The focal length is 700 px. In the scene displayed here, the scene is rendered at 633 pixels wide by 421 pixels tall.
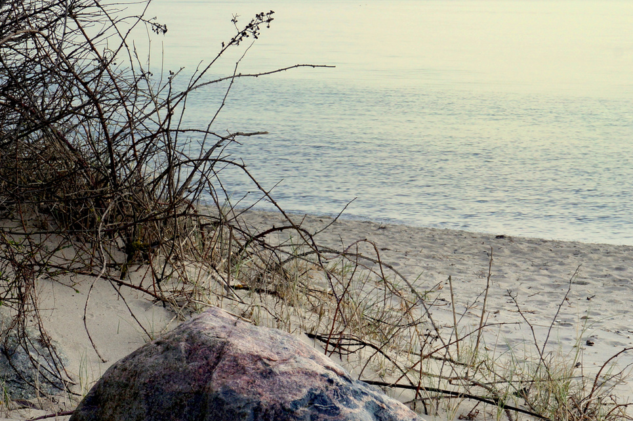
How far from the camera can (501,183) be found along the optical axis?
1339cm

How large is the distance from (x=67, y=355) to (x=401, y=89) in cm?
2055

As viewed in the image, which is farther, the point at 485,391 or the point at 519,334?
the point at 519,334

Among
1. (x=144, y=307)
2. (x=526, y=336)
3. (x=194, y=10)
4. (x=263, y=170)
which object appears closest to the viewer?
(x=144, y=307)

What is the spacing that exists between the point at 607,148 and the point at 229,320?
49.6 feet

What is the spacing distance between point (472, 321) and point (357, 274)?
4.84 feet

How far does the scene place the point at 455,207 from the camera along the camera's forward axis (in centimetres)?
1192

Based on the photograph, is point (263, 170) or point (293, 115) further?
point (293, 115)

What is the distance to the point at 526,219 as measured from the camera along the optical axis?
11.3m

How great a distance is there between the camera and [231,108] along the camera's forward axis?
66.6ft

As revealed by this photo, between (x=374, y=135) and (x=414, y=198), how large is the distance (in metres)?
4.83

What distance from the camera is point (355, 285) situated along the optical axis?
6511 mm

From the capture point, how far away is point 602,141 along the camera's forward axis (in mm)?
16594

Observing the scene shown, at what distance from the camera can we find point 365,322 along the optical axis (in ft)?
14.8

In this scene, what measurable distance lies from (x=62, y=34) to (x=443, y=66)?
26414 mm

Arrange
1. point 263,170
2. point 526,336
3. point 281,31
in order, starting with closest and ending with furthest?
point 526,336
point 263,170
point 281,31

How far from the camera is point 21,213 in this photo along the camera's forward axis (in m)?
4.11

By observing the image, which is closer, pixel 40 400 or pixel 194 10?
pixel 40 400

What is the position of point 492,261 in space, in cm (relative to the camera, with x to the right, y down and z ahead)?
(222, 64, 875)

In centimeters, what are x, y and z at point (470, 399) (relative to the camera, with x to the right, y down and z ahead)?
(85, 105, 382)

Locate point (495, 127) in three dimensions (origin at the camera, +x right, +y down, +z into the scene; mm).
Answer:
(4620, -2126, 18101)

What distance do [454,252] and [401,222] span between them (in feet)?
7.00

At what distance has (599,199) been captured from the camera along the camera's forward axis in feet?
41.3
